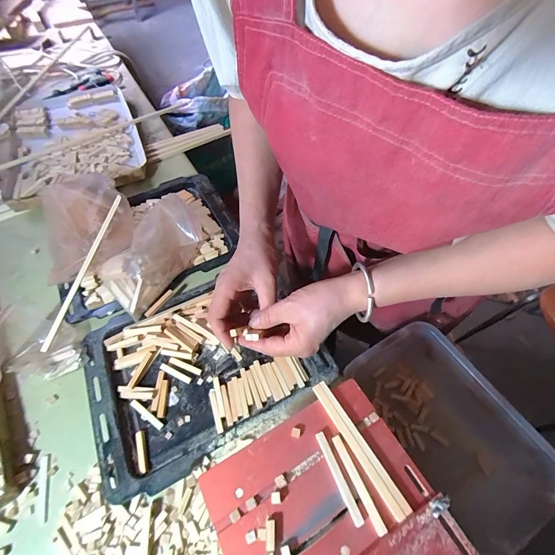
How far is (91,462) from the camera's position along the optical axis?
41.0cm

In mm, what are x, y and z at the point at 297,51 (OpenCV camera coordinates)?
(14, -157, 202)

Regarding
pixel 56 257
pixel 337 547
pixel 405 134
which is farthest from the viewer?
pixel 56 257

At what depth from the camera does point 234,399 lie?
44.0 cm

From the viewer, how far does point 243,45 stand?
0.217m

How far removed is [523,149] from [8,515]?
658 mm

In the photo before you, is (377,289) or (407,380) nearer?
(377,289)

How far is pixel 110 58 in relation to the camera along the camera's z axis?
106.3cm

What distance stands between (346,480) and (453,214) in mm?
266

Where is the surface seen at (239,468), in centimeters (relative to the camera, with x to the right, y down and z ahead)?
(-3.8, 19.5, 29.5)

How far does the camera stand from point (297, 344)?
12.66 inches

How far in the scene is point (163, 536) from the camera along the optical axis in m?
0.360

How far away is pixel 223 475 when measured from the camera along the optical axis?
0.959 feet

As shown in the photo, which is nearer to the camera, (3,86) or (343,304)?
(343,304)

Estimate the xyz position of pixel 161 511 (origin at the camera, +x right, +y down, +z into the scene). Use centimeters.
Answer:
(-15.0, 30.1, 37.3)

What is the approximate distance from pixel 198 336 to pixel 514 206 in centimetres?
43.1

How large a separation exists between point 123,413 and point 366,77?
504 mm

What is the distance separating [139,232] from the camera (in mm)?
493

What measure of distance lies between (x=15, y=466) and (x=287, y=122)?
560 mm

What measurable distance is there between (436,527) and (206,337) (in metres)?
0.368

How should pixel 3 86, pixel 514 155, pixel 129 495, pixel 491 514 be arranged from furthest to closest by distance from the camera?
1. pixel 3 86
2. pixel 491 514
3. pixel 129 495
4. pixel 514 155

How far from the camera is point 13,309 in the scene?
1.478ft

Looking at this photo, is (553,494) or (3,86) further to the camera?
(3,86)
